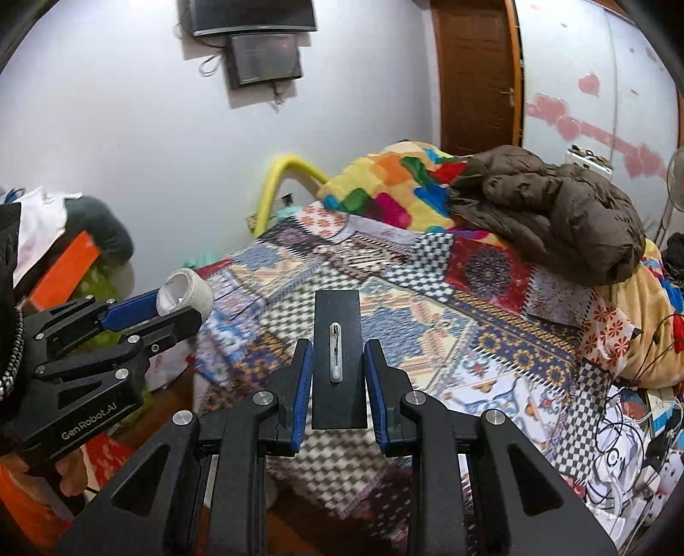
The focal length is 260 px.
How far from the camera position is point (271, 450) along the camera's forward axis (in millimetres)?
67

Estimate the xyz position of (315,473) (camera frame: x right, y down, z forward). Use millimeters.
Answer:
(-29, 301, 337)

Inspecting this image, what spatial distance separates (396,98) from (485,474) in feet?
7.99

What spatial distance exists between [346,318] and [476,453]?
0.300ft

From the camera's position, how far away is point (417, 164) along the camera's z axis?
0.85 m

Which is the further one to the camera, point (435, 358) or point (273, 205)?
point (273, 205)

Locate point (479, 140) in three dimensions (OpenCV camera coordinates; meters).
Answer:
(1.508, -1.466, 2.132)

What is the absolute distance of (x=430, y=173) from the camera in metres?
0.86

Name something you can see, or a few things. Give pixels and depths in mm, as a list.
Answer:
- dark flat case (337, 342): 126 mm

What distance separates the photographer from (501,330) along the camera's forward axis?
0.40 m

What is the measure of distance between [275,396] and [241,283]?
19.84 inches

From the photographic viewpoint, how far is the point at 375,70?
150.1cm

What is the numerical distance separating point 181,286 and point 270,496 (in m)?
0.70

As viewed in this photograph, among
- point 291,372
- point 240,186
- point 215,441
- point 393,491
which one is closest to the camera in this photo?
point 215,441

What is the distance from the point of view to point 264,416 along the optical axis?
72 mm

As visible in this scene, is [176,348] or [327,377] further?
[176,348]

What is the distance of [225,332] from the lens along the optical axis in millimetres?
452

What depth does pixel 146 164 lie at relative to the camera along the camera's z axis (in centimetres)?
82.9
